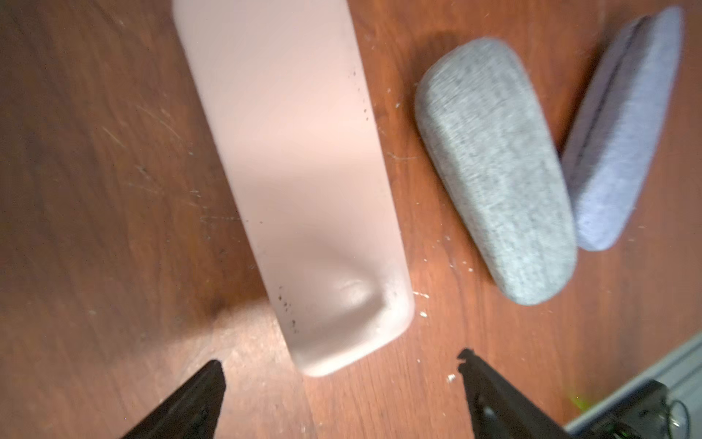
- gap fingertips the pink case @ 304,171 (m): 0.072
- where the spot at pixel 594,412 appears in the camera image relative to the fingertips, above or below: below
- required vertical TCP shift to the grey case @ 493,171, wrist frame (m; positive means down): -0.050
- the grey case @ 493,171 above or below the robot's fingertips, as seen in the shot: above
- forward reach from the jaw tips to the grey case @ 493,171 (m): 0.072
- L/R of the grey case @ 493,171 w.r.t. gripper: right
